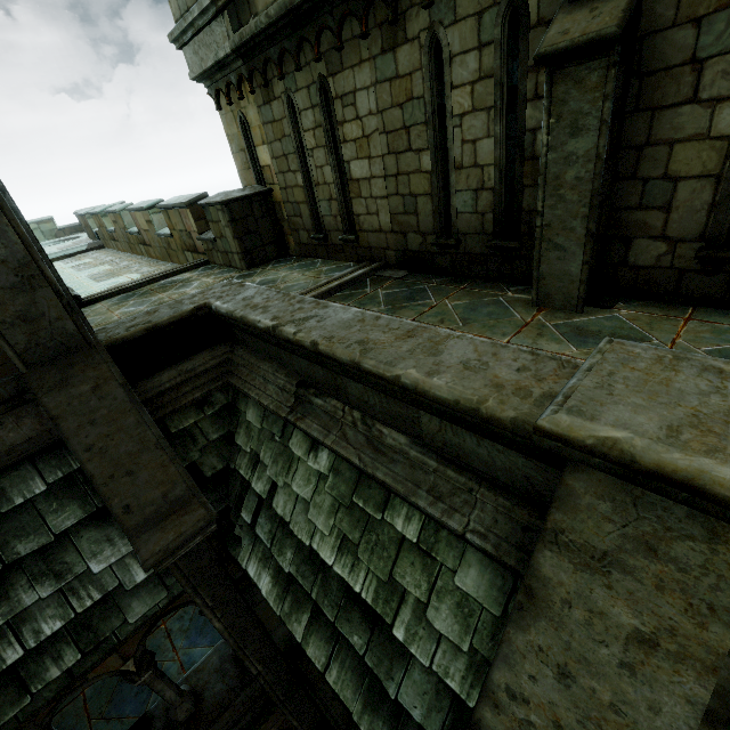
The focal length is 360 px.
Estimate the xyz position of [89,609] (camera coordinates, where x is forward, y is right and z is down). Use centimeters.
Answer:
(360, -272, 241)

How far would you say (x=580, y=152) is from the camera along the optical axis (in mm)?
3471

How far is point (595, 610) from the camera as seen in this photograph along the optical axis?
4.92 feet

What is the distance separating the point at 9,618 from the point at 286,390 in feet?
10.6

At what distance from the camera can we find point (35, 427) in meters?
3.91

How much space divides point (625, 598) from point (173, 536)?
3463 mm

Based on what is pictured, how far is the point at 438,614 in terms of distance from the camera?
8.19ft

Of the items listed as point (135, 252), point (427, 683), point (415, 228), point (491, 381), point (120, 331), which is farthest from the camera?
point (135, 252)

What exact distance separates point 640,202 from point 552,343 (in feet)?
5.73

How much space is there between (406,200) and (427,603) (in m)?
5.40

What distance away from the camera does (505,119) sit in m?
4.33

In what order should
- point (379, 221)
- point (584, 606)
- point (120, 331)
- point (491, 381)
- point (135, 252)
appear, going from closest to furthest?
point (584, 606) < point (491, 381) < point (120, 331) < point (379, 221) < point (135, 252)

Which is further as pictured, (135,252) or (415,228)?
(135,252)

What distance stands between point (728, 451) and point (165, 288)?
9.41 metres

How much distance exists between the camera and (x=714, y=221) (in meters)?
3.45

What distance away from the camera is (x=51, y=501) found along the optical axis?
376 centimetres

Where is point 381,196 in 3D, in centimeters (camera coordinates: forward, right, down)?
(614, 28, -283)

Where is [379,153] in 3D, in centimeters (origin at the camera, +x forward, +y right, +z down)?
(577, 23, -334)

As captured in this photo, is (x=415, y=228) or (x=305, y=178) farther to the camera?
(x=305, y=178)

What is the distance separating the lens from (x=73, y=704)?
6062 mm

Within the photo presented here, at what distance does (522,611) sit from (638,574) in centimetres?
52

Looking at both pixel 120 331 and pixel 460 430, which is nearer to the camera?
pixel 460 430

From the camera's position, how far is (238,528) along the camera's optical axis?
164 inches
